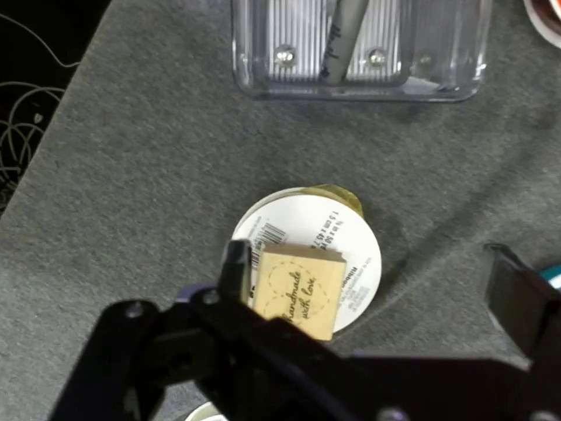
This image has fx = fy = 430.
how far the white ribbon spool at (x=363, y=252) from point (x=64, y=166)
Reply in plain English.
I'd say 19.6 cm.

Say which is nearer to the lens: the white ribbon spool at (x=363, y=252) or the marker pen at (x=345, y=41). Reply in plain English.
The nearer one is the marker pen.

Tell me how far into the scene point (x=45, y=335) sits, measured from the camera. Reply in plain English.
It's roughly 29.8 cm from the lens.

